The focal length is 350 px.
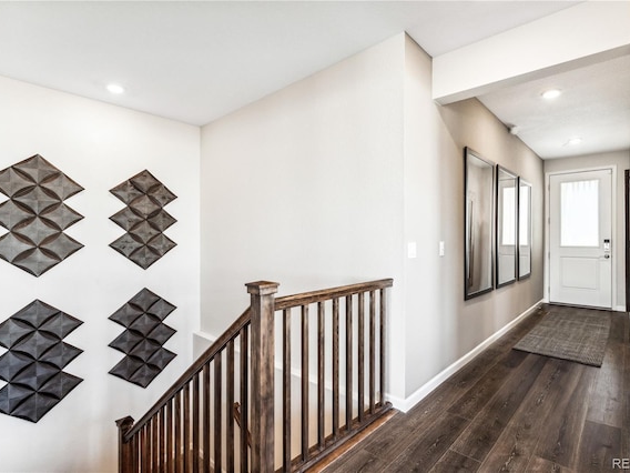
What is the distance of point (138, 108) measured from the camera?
378 centimetres

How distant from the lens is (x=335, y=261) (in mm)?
2779

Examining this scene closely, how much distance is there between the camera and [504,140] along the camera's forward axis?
3994mm

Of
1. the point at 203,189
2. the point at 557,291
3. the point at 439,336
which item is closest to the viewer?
the point at 439,336

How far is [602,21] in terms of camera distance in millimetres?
1925

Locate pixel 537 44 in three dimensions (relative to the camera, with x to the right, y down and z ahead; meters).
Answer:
(1.39, -1.20, 2.16)

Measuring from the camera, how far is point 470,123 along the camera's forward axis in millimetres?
3204

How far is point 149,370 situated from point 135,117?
107 inches

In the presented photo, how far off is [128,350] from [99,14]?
3033mm

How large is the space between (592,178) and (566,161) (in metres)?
0.45

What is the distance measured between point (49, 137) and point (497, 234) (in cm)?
450

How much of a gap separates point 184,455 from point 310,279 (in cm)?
147

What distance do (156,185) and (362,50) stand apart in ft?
8.70

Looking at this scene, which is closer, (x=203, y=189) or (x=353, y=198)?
(x=353, y=198)

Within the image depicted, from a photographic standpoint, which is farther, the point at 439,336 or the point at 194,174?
the point at 194,174

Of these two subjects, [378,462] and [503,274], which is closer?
[378,462]

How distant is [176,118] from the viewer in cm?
408

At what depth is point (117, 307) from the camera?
3.71 meters

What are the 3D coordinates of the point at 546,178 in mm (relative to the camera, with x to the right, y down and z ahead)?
(3779, -950, 5632)

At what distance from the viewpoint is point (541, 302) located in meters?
5.58

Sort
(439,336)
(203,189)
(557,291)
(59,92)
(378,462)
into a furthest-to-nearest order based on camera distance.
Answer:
(557,291) → (203,189) → (59,92) → (439,336) → (378,462)

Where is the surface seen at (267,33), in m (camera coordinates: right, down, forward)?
(-0.31, -1.36, 2.40)

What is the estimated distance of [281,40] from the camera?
2469 millimetres
